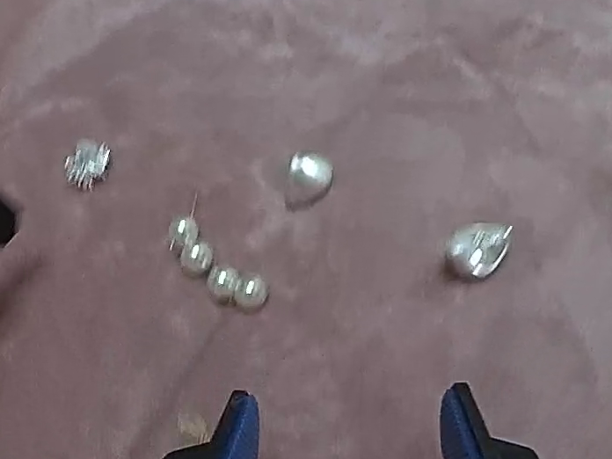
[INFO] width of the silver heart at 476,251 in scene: 2 centimeters.
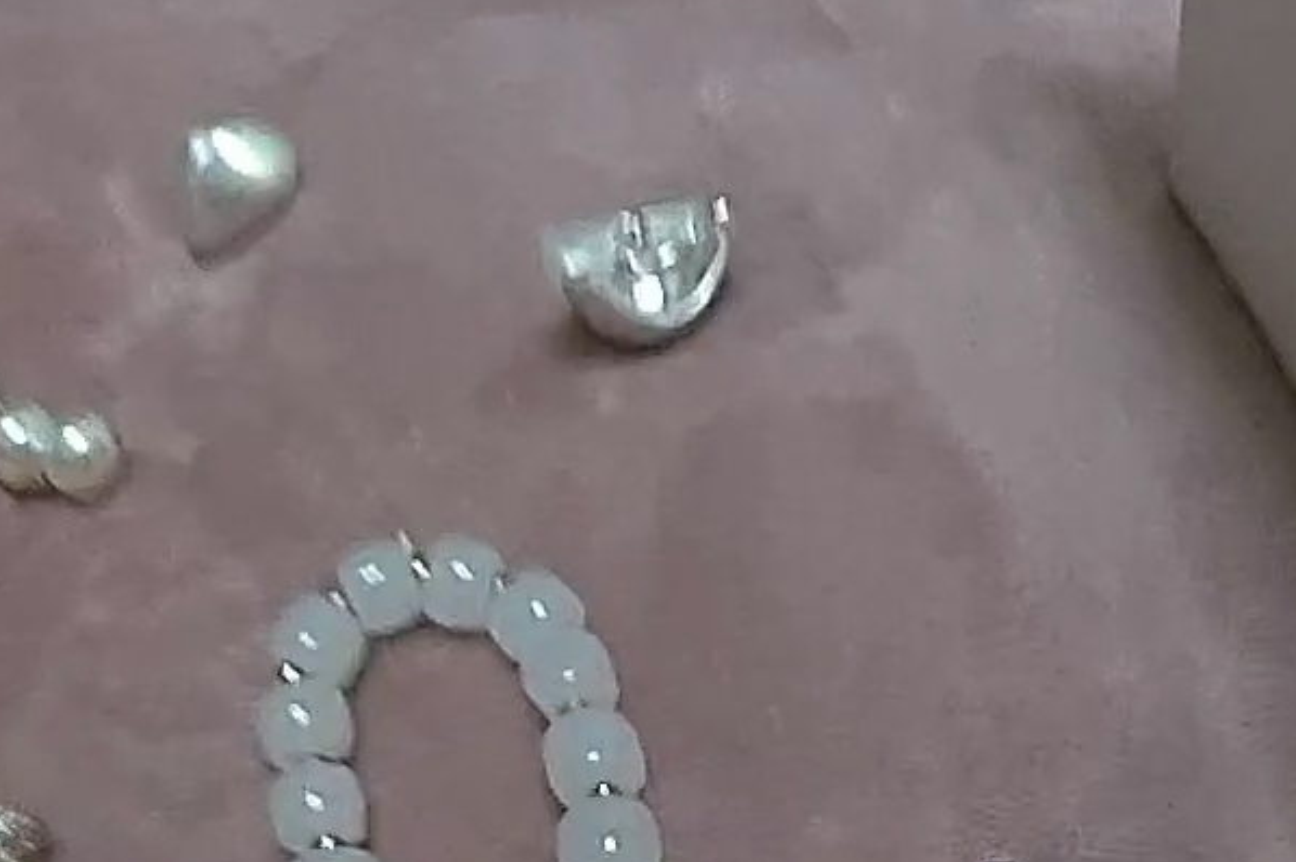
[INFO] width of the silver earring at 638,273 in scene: 2 centimeters.
